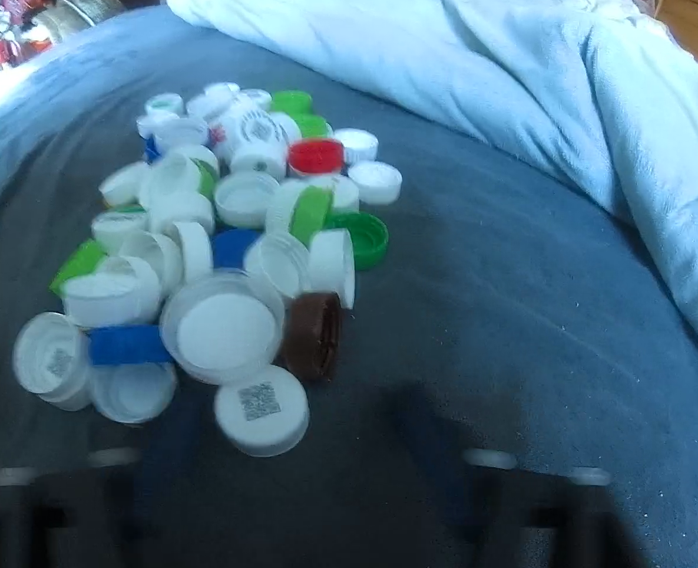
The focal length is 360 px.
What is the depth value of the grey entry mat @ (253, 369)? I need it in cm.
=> Grey entry mat not visible
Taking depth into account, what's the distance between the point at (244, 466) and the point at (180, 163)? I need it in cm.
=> Roughly 12.8 cm
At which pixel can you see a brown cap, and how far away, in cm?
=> (313, 334), 10.4 cm
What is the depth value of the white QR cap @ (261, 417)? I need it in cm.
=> Roughly 9.2 cm
